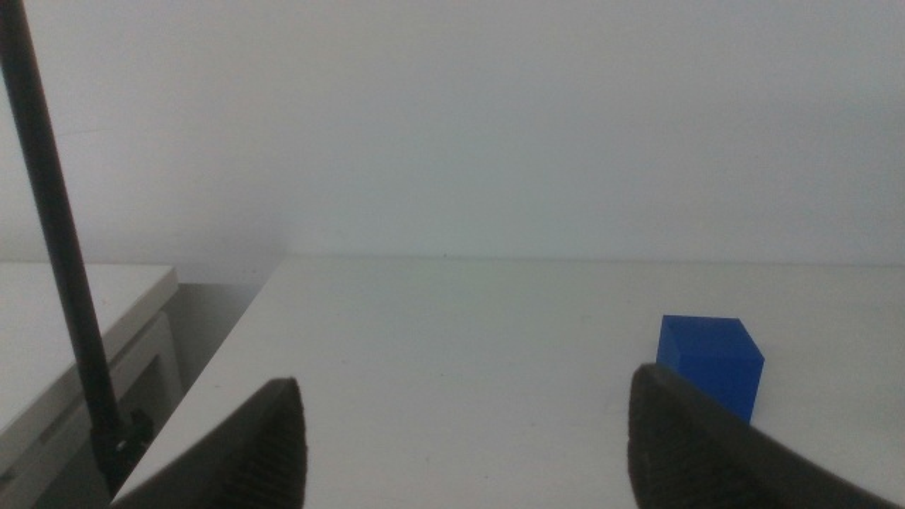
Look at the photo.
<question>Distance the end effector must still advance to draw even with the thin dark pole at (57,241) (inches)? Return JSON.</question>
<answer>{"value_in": 12.4}</answer>
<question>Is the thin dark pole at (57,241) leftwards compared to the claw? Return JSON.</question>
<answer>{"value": true}</answer>
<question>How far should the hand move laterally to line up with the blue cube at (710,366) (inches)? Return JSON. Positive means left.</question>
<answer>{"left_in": -6.0}</answer>
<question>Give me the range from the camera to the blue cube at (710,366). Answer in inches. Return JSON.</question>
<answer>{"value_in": 15.4}</answer>
